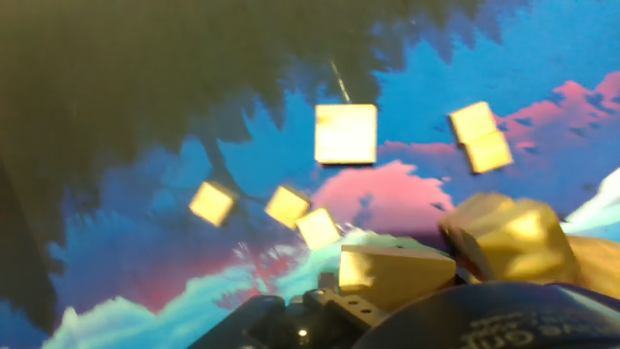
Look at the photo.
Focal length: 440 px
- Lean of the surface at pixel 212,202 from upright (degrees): 86
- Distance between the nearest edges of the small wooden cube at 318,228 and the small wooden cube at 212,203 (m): 0.064
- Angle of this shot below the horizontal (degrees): 83
